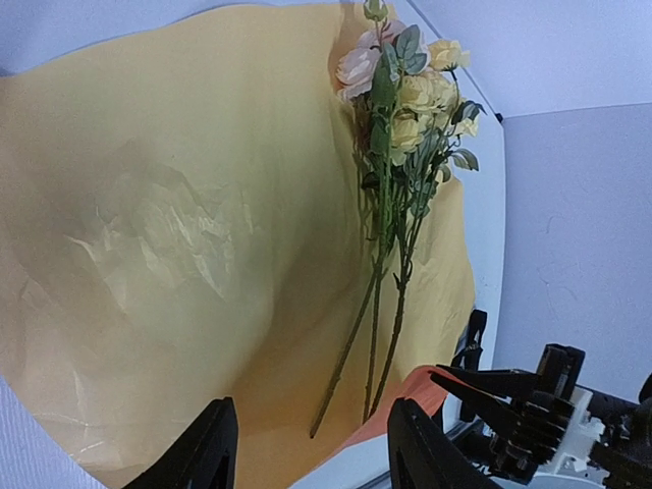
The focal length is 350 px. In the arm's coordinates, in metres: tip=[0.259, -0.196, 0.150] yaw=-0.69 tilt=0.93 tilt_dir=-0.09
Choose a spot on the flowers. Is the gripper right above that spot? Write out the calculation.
Flowers: pixel (408, 103)
Spot straight below the gripper: (141, 324)
Gap right in the picture: about 0.227 m
Gap up in the picture: about 0.192 m
Picture right, in the arm's axes = (cos(yaw), sin(yaw)) = (cos(-0.69), sin(-0.69)) = (0.771, -0.637)
Picture up, in the arm's axes = (-sin(yaw), cos(yaw)) = (0.637, 0.771)
Move = gap right * picture right + gap up * picture up = 0.227 * (0.771, -0.637) + 0.192 * (0.637, 0.771) = (0.297, 0.003) m
Goal = tip + move = (0.259, -0.196) + (0.297, 0.003) = (0.556, -0.193) m
Distance to move = sqrt(0.297^2 + 0.003^2) = 0.297 m
Lined up (within 0.02 m)? 0.297 >= 0.02, so no
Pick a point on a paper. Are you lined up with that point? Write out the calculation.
Paper: pixel (184, 224)
Spot straight below the gripper: (141, 324)
Gap right in the picture: about 0.032 m
Gap up in the picture: about 0.064 m
Picture right, in the arm's axes = (cos(yaw), sin(yaw)) = (cos(-0.69), sin(-0.69)) = (0.771, -0.637)
Picture up, in the arm's axes = (-sin(yaw), cos(yaw)) = (0.637, 0.771)
Move = gap right * picture right + gap up * picture up = 0.032 * (0.771, -0.637) + 0.064 * (0.637, 0.771) = (0.065, 0.029) m
Goal = tip + move = (0.259, -0.196) + (0.065, 0.029) = (0.324, -0.167) m
Distance to move = sqrt(0.065^2 + 0.029^2) = 0.071 m
Lined up (within 0.02 m)? 0.071 >= 0.02, so no
